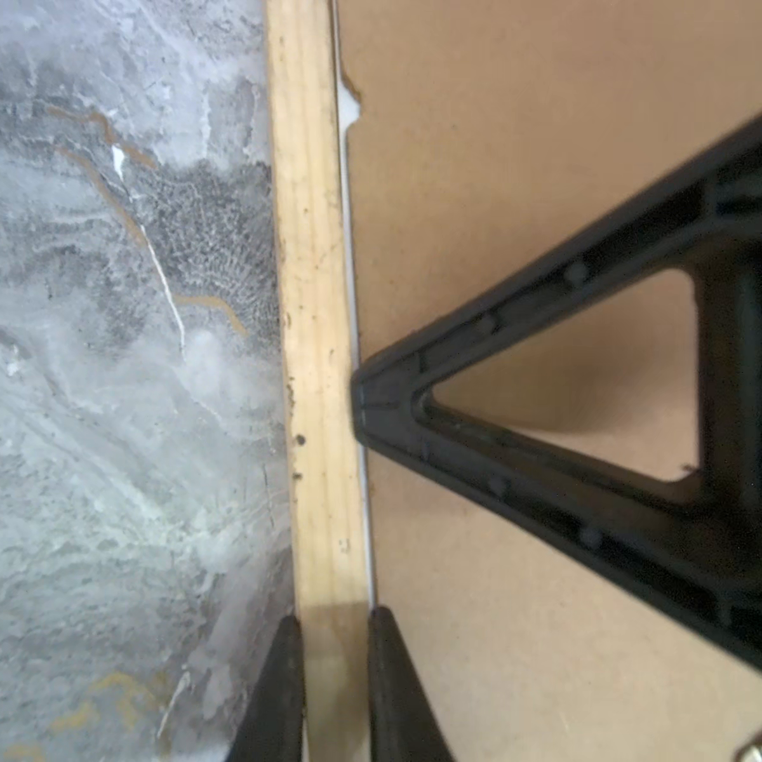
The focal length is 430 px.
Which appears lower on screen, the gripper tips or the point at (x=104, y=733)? the point at (x=104, y=733)
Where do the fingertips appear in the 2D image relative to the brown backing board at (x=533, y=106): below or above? below
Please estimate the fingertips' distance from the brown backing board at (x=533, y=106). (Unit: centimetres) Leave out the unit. 13.7
